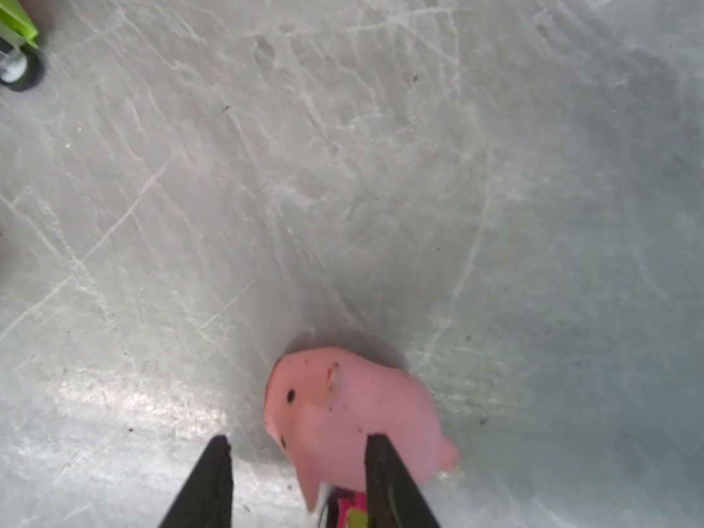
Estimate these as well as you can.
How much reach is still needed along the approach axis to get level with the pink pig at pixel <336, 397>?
Approx. 1.4 centimetres.
